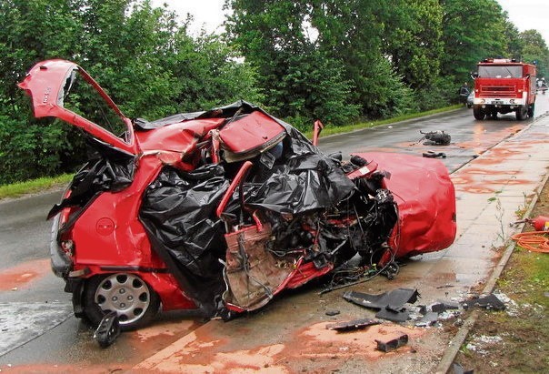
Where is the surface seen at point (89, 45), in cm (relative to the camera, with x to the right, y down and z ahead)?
(-489, -374, 1530)

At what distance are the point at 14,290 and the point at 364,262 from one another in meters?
3.92

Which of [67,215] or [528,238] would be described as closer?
[67,215]

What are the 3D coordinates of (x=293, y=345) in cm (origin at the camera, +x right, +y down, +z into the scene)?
(15, 129, 471)

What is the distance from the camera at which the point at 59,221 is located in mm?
5461

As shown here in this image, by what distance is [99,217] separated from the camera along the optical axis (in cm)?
511

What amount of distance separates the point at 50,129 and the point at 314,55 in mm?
17479

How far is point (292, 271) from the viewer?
558cm

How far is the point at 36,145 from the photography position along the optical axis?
1502 cm

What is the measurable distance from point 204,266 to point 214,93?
16.2 metres

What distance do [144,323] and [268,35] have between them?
2649 centimetres

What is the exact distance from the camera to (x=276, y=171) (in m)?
5.79

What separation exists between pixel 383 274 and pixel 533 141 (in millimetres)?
15746

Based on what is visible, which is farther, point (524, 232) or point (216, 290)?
point (524, 232)

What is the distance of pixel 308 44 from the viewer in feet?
98.5

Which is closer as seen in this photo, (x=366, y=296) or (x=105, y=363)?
(x=105, y=363)

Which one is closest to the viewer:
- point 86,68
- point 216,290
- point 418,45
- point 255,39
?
point 216,290

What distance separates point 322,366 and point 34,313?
311cm

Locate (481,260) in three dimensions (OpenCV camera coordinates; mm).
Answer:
(2480, 883, 6949)

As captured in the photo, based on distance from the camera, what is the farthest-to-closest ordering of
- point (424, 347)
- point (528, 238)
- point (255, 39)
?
point (255, 39)
point (528, 238)
point (424, 347)

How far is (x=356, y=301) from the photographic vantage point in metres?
5.57

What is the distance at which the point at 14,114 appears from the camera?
49.5ft

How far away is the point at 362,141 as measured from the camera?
2155cm
